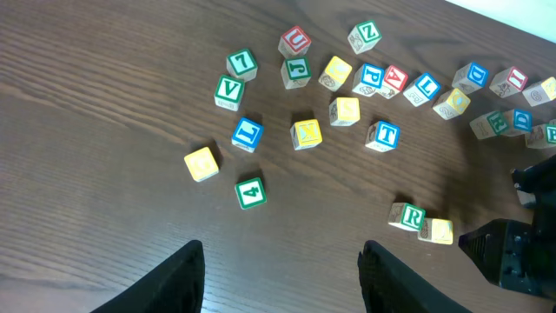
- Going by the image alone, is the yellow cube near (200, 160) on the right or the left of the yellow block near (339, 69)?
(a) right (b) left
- (b) left
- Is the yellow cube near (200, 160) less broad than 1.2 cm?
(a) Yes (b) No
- (b) No
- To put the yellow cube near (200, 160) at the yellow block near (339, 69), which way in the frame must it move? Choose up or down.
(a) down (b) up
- (b) up
